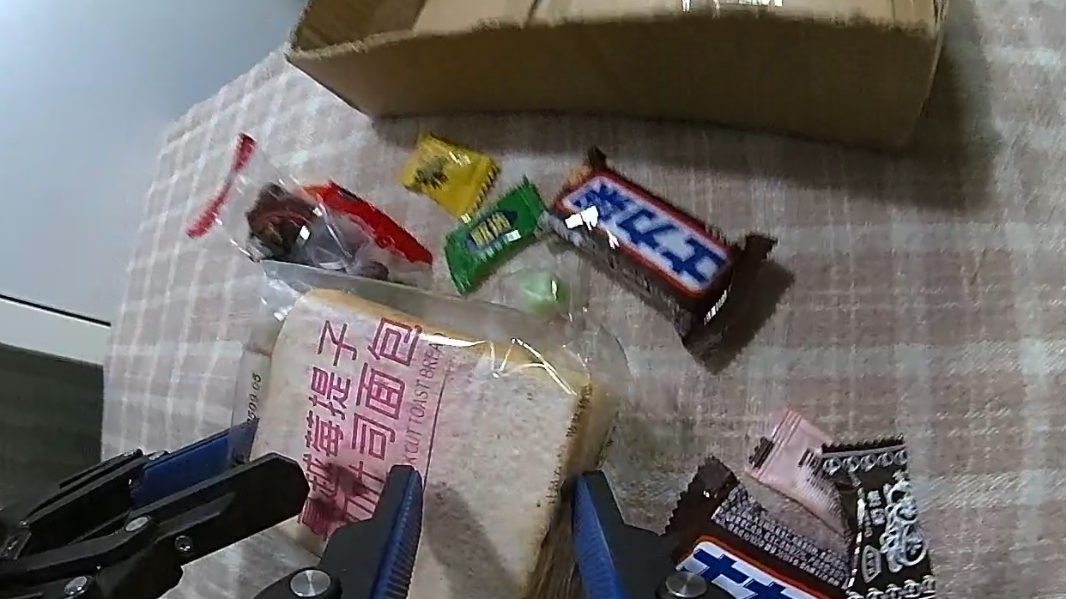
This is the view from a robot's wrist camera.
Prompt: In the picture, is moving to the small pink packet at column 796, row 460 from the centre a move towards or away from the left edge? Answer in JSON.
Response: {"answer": "away from"}

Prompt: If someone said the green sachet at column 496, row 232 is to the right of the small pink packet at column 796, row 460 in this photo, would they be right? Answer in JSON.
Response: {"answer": "no"}

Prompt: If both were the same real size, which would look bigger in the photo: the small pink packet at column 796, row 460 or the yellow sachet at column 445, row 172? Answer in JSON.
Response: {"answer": "the small pink packet"}

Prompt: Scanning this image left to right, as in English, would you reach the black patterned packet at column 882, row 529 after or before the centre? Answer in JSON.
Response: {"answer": "after"}

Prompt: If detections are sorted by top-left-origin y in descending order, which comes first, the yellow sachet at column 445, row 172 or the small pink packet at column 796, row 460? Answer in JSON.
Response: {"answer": "the small pink packet"}

